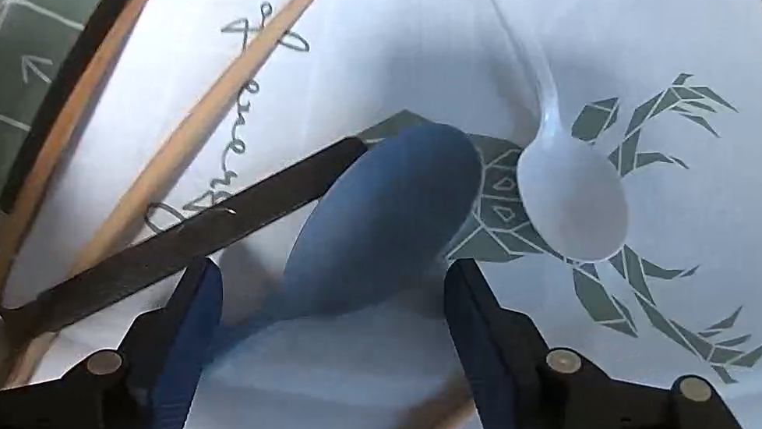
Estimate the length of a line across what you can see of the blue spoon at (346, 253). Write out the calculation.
Actual span ≈ 3.0 cm
Edges: (307, 220), (394, 293)
Span in the image = √((394 - 307)² + (293 - 220)²) = 114 px
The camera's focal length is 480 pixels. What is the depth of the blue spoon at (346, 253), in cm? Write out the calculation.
Distance = focal length × actual span / span in the image = 480 × 3.0 / 114 = 12.6 cm
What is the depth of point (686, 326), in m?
0.111
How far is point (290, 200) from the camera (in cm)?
13.6
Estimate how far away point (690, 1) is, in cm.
16.5
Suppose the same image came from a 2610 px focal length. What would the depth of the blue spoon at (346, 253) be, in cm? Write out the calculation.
Distance = focal length × actual span / span in the image = 2610 × 3.0 / 114 = 68.7 cm
